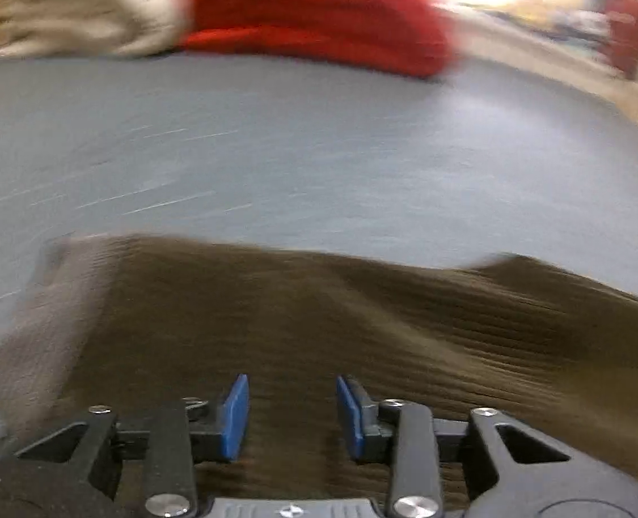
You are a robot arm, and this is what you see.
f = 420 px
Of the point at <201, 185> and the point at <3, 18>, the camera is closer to the point at <201, 185>.
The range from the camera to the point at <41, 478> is 56mm.
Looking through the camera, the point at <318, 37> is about 840mm away.
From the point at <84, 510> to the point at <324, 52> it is 955mm.
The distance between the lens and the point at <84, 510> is 51mm.
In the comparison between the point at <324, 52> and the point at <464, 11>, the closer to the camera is the point at <324, 52>.
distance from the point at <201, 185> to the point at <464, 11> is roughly 1442mm
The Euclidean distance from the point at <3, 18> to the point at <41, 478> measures 1202mm.
